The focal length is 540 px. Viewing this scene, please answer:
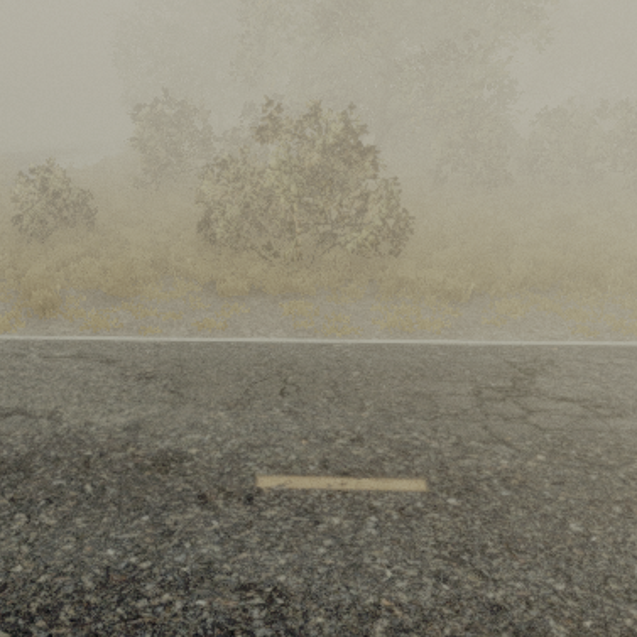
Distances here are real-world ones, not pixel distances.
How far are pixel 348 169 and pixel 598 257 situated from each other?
597 cm

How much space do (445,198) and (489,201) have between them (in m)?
1.62

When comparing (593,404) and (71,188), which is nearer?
(593,404)

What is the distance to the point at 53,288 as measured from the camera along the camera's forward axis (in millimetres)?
11030

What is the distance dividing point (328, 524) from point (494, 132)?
17.4m

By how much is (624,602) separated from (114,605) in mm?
4171

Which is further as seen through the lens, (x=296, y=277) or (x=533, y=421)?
(x=296, y=277)

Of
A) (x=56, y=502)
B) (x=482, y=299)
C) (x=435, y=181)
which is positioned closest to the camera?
(x=56, y=502)

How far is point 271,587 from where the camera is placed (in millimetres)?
4421

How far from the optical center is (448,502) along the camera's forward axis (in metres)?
5.36

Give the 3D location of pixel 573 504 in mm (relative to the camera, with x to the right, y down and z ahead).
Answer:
(2526, 1858, 5367)

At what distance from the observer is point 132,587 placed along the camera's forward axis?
4388mm

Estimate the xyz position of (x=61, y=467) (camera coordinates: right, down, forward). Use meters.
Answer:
(-2.84, 1.65, 5.76)

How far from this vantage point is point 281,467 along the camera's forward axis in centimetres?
582

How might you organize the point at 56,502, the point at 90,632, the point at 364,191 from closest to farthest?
the point at 90,632
the point at 56,502
the point at 364,191

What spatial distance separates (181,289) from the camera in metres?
11.3

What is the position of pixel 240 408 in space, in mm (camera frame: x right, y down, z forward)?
(-1016, 1171, 6902)

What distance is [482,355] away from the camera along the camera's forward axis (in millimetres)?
8440

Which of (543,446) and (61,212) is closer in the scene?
(543,446)

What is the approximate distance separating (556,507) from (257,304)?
6.85 m

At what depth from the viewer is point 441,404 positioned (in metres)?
7.04

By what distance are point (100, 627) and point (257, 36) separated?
21.7 m

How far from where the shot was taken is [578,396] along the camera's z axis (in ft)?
23.9
